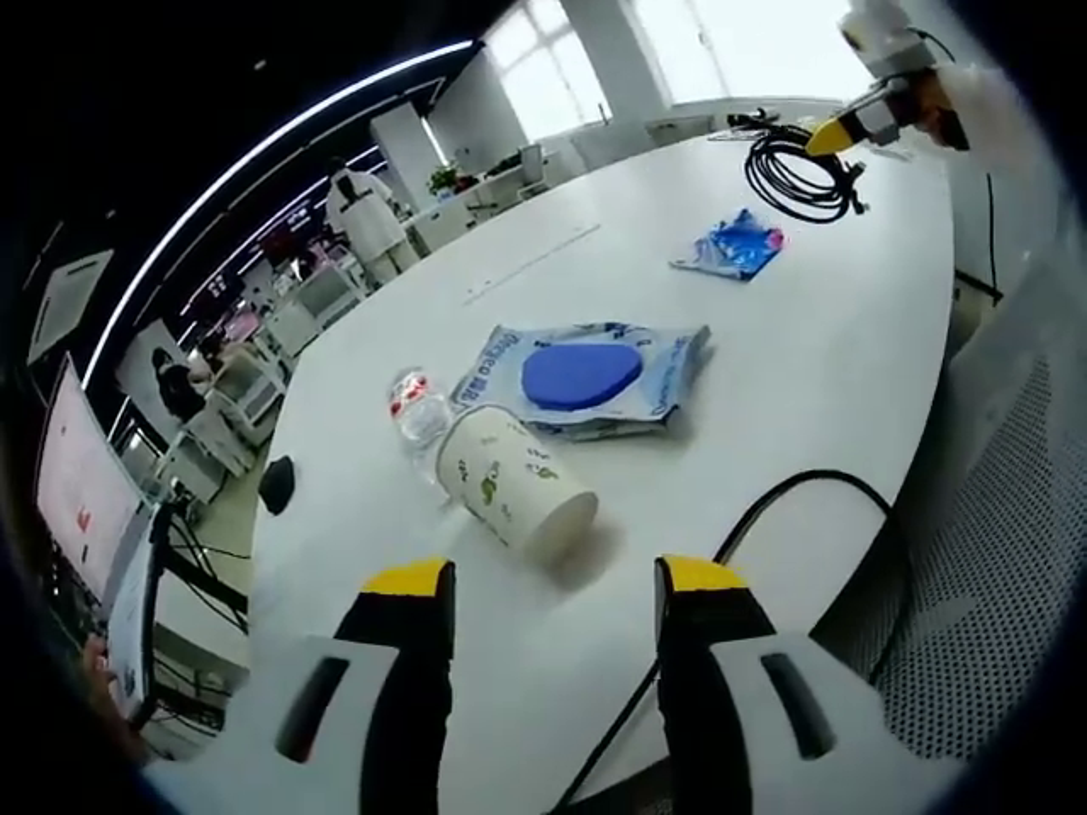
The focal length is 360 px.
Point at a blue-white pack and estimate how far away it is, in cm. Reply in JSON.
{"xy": [496, 381], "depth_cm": 33.1}
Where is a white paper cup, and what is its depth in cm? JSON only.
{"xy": [496, 467], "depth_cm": 18.4}
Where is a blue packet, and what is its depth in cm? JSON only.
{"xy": [734, 250], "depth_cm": 35.2}
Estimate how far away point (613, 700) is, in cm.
13.0
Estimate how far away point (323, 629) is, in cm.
21.0
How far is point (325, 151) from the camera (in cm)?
353.3
